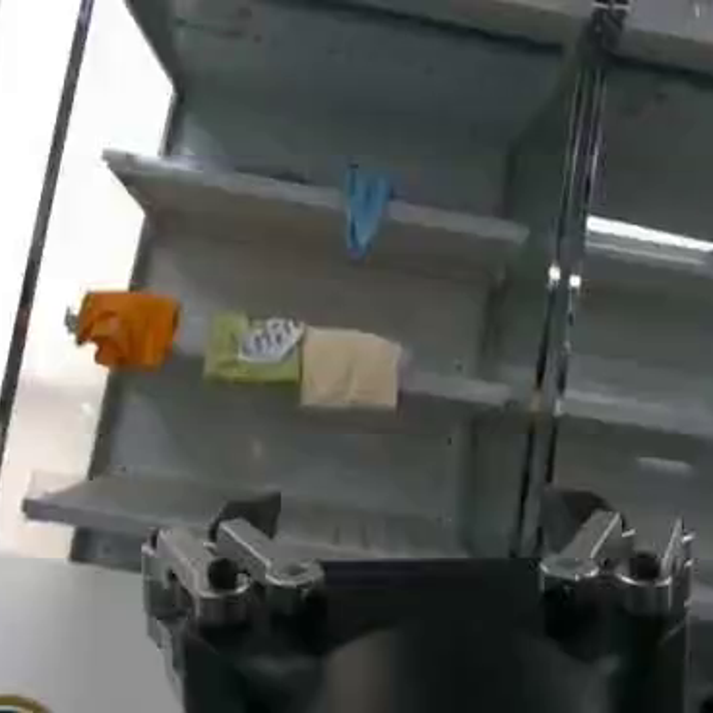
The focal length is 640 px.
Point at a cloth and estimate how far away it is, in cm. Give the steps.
Pixel: (353, 359)
Edge pixels: (302, 367), (399, 372)
Size in pixels = sqrt((399 - 302)**2 + (372 - 367)**2) = 97 px
Actual size ~ 18.9 cm
Depth = focal length * actual size / size in pixels = 640 * 18.9 / 97 = 124.7 cm
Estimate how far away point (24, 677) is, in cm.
44.6
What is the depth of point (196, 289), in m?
1.64
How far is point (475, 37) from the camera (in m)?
1.33
